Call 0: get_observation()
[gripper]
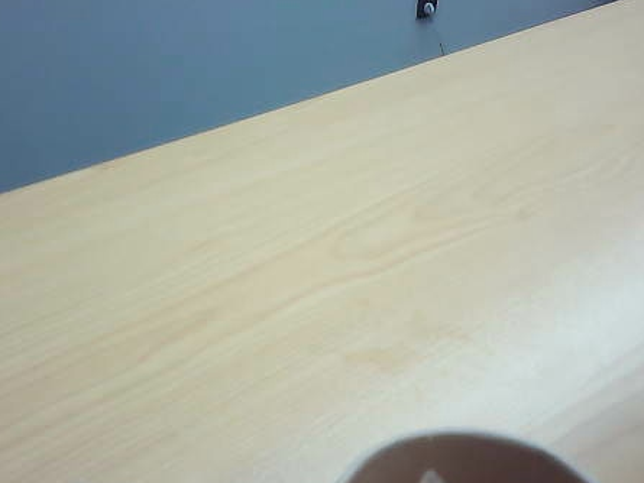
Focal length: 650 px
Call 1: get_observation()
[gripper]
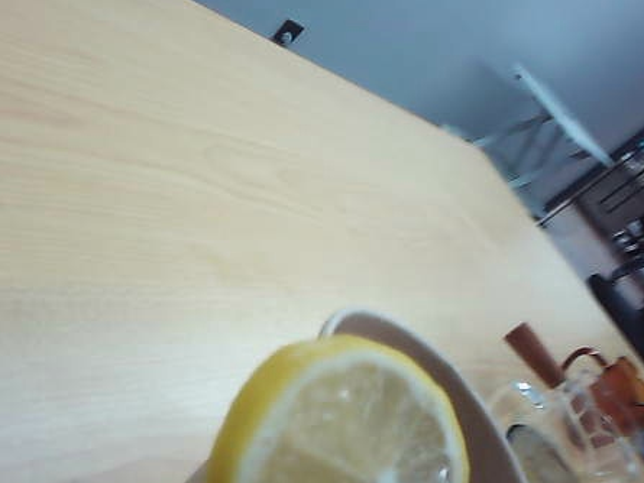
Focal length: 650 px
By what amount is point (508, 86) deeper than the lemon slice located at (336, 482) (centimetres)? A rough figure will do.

about 317 centimetres

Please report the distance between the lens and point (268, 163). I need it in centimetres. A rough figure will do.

about 43 centimetres

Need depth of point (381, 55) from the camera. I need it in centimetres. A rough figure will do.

about 265 centimetres

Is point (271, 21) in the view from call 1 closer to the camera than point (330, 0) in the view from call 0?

nope

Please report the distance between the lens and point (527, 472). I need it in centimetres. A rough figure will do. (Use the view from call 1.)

about 27 centimetres

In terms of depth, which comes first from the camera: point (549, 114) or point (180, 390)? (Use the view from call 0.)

point (180, 390)

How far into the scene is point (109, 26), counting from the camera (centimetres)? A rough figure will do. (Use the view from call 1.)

about 39 centimetres

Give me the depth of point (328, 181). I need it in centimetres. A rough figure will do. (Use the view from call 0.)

about 46 centimetres

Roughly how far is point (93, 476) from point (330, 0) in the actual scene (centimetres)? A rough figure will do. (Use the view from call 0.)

about 185 centimetres

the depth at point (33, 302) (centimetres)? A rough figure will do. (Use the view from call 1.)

about 22 centimetres

